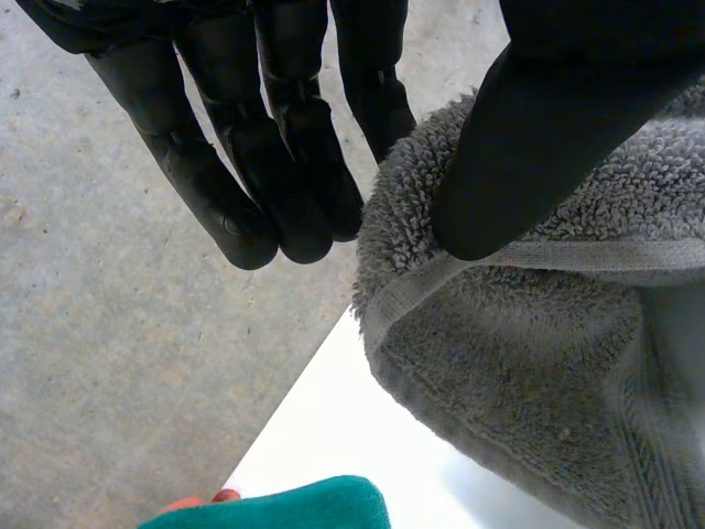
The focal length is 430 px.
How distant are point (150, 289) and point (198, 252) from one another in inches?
3.02

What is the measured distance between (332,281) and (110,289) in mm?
297

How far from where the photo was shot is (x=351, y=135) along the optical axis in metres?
0.654

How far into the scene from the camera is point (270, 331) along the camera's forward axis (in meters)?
0.623

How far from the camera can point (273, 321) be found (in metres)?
0.624

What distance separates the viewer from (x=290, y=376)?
2.091ft

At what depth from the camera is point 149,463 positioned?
0.576m

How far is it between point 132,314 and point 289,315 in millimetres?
206

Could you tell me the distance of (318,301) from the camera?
649 millimetres

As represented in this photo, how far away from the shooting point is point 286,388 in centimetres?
63.5

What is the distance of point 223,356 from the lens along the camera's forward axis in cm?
60.0

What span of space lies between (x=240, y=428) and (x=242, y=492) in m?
0.085

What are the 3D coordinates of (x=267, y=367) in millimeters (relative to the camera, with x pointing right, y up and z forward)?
(-125, -144, 625)

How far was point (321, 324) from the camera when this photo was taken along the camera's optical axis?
65.3 centimetres

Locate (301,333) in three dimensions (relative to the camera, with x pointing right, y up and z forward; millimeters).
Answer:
(-77, -97, 642)

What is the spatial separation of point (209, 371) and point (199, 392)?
31mm

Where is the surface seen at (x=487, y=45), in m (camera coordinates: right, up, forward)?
(0.226, 0.375, 0.723)

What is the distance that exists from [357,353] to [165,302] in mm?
262
